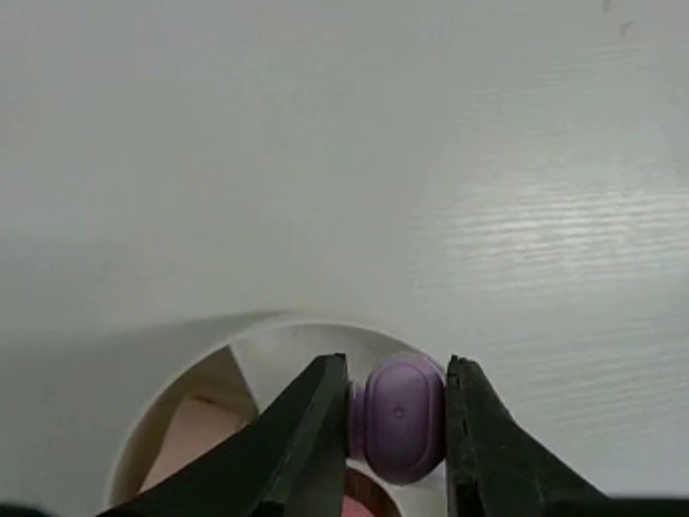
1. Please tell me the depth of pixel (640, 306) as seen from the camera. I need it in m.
0.381 m
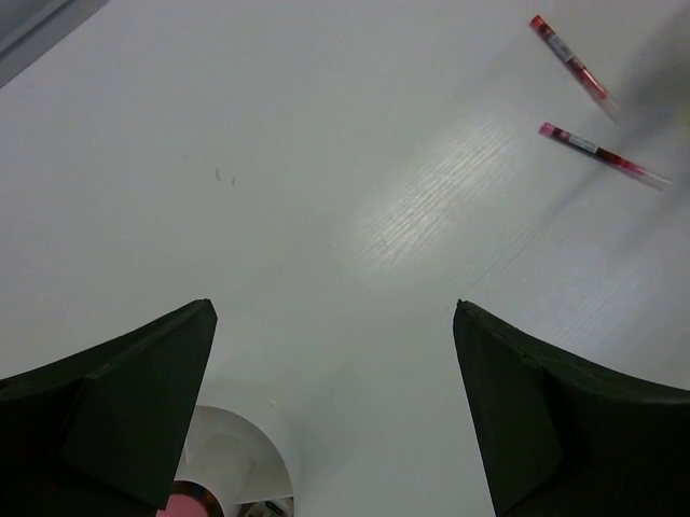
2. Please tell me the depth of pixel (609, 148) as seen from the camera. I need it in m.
0.433 m
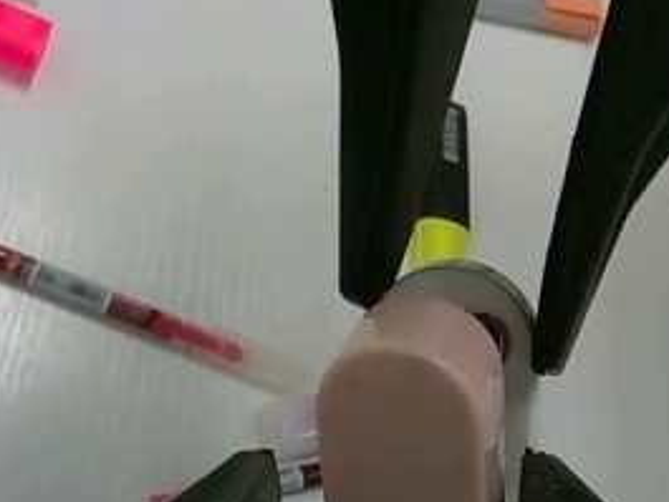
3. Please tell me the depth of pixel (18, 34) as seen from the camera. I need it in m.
0.410 m
